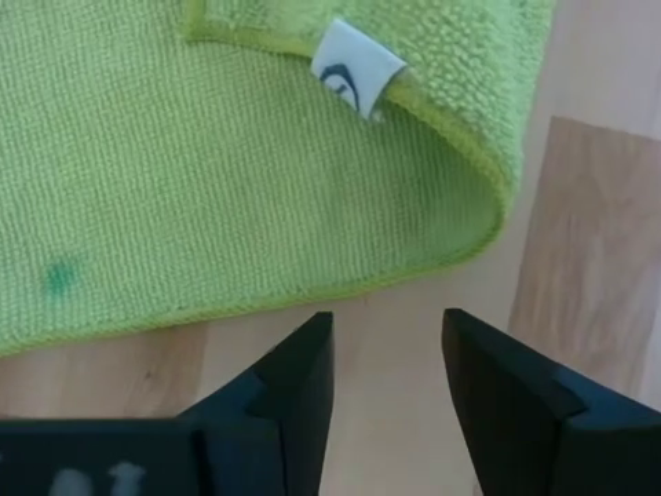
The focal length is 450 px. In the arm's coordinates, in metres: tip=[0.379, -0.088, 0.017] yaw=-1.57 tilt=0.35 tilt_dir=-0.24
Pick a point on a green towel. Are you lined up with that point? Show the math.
Green towel: at (153, 186)
Where the gripper would land: (374, 317)
Offset right in the picture ≈ -0.062 m
Offset up in the picture ≈ 0.038 m
Picture right, in the arm's axes = (cos(yaw), sin(yaw)) = (cos(-1.57), sin(-1.57)) = (0.001, -1.000)
Picture up, in the arm's axes = (-sin(yaw), cos(yaw)) = (1.000, 0.001)
Move = offset right * picture right + offset up * picture up = -0.062 * (0.001, -1.000) + 0.038 * (1.000, 0.001) = (0.038, 0.062) m
Goal = tip + move = (0.379, -0.088) + (0.038, 0.062) = (0.417, -0.026) m
Length of the move = sqrt(0.038^2 + 0.062^2) = 0.073 m
Lined up (within 0.02 m)? 0.073 >= 0.02, so no
